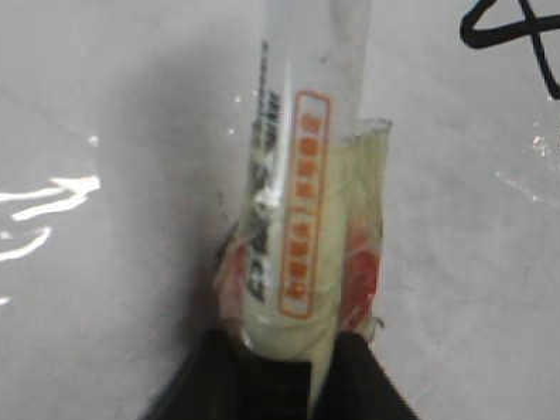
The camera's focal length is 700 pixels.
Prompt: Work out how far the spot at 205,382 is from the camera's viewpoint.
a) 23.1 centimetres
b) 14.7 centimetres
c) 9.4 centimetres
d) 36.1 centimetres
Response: c)

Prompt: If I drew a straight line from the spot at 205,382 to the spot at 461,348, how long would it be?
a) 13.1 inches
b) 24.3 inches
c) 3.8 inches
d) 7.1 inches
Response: c)

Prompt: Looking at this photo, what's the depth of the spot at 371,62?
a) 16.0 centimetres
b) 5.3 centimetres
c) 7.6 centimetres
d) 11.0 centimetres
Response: a)

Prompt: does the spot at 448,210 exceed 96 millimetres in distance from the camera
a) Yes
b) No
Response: a)

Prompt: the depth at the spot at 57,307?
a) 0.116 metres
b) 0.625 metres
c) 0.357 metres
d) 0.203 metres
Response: a)

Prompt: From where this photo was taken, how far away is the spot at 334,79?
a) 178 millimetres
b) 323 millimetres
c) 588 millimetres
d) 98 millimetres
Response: d)

